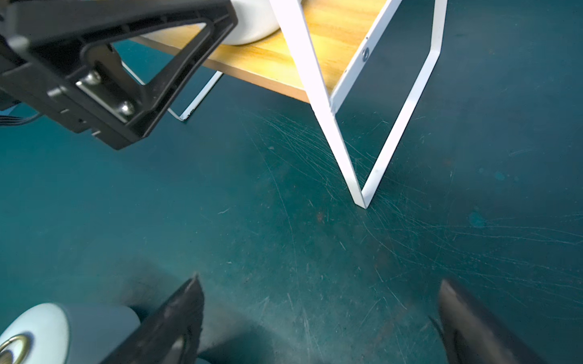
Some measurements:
Quick one: pixel 354,29 nearer the lens than pixel 525,126? Answer yes or no. -> Yes.
Quick one: pixel 223,317 nearer the lens than pixel 461,309? Answer yes or no. -> No.
Quick one: pixel 434,219 nearer the lens than pixel 471,43? Answer yes or no. -> Yes.
depth of pixel 536,24
I need it in inches. Roughly is fine. Just the number. -> 11
Judging from the image, how far is pixel 434,219 from pixel 354,29? I need it in inches. Roughly is fine. Just the number. -> 7
